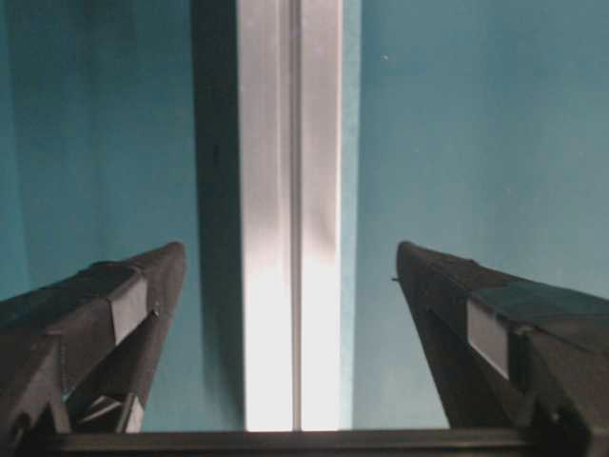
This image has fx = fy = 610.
For this image, is the spot at (579, 129) less than 10 cm away from the camera? Write 1 for yes and 0 for no. 0
From the viewpoint of this shot, is the spot at (481, 152) under 10 cm away? Write 1 for yes and 0 for no. 0
The spot at (73, 170) is how far from the spot at (381, 150)? Tell me briefly. Roughly 12.0 cm.
How far is the spot at (481, 152) away from the spot at (544, 266)? Tell me briefly. Close to 5.1 cm.
Give the depth of the spot at (409, 57) relative to the camera. Tell me briefly. I'd say 22.3 cm.
How far into the scene is the spot at (381, 150), counting from the camera? Tell me briefly. The camera is 22.9 cm from the spot at (381, 150).
Is the spot at (544, 266) in excess of 10 cm from the lens? Write 1 for yes and 0 for no. 1
